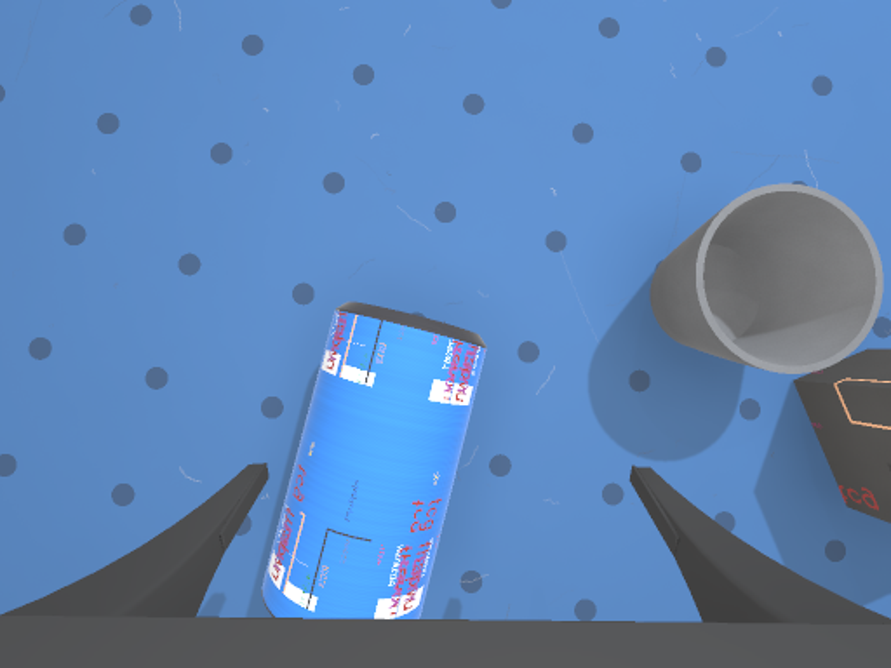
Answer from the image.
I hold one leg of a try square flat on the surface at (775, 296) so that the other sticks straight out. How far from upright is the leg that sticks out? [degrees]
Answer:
79
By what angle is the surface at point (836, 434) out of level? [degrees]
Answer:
90
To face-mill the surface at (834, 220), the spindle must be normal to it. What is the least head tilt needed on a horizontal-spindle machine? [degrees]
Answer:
9
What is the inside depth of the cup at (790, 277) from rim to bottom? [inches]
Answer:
2
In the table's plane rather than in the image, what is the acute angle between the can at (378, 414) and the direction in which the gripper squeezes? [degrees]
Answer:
76
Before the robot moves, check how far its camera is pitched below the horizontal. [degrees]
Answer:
87
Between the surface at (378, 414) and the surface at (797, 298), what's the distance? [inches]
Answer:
8
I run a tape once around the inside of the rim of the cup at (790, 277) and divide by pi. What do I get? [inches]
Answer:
3
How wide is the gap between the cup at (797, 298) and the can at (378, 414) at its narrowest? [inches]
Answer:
3
